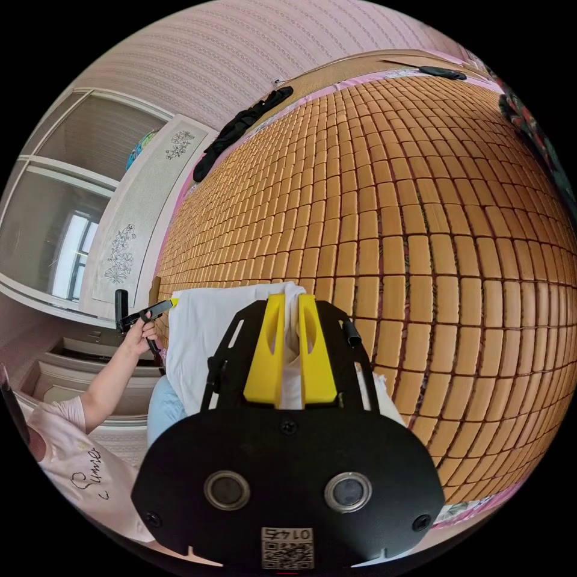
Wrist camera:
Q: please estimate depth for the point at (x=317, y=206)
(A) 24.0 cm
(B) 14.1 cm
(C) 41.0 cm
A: A
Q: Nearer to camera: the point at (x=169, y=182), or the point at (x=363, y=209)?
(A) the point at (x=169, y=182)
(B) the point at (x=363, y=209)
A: B
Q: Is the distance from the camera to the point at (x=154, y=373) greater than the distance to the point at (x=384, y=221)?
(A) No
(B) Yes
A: B
